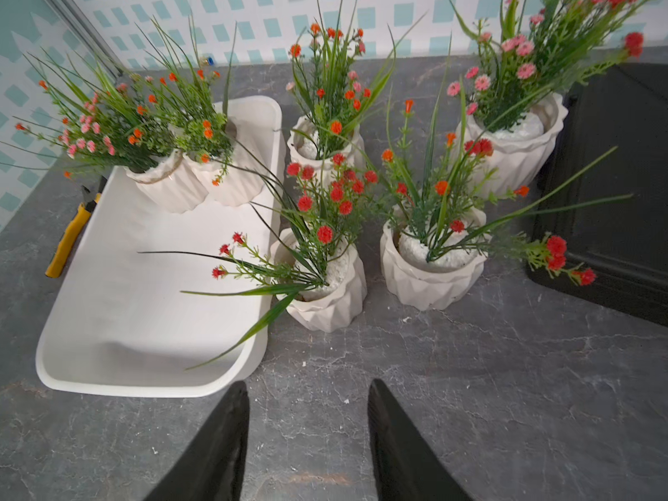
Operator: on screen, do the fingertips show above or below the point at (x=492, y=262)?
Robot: below
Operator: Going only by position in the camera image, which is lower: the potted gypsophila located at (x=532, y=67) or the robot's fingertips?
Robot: the robot's fingertips
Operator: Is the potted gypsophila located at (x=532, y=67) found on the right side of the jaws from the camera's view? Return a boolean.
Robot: true
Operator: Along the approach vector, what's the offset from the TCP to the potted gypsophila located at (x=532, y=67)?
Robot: approx. 0.172 meters
